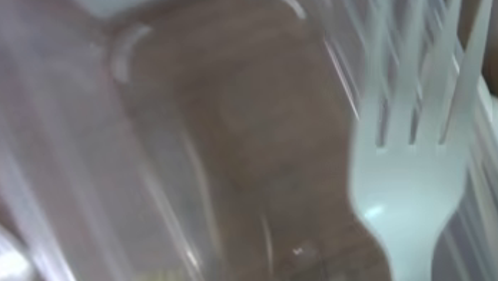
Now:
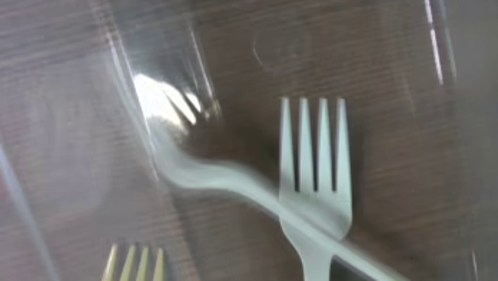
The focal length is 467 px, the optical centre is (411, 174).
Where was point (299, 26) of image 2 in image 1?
[253, 96]
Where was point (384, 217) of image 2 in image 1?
[336, 217]
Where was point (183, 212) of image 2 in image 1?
[190, 240]
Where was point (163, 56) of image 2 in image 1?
[164, 132]
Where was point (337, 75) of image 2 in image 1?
[284, 123]
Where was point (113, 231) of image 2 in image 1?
[141, 263]
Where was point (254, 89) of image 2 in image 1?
[228, 143]
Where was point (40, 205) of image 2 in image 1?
[87, 253]
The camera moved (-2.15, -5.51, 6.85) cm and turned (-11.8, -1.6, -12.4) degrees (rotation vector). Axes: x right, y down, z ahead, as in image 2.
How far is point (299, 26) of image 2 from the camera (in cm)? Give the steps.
Same point in image 1: (253, 96)
Lens distortion: small
Corrected for the turn = (253, 96) rotated by (11.8, 1.6, 12.4) degrees = (290, -40)
Shift in y = -40 - 26 = -66 px
Pixels from centre = -40 - 174 = -214 px
Depth = (focal length × move down - pixels from centre × move ahead) / shift = (467 × (-5.51) - (-214) × 6.85) / (-66) = (-2573.17 - (-1465.9)) / (-66) = -1107.27 / (-66) = 16.8 cm
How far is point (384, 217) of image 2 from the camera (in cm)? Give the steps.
Same point in image 1: (336, 217)
Lens distortion: small
Corrected for the turn = (336, 217) rotated by (11.8, 1.6, 12.4) degrees = (352, 105)
Shift in y = 105 - 217 = -112 px
Pixels from centre = 105 - 174 = -69 px
Depth = (focal length × move down - pixels from centre × move ahead) / shift = (467 × (-5.51) - (-69) × 6.85) / (-112) = (-2573.17 - (-472.65)) / (-112) = -2100.52 / (-112) = 18.8 cm
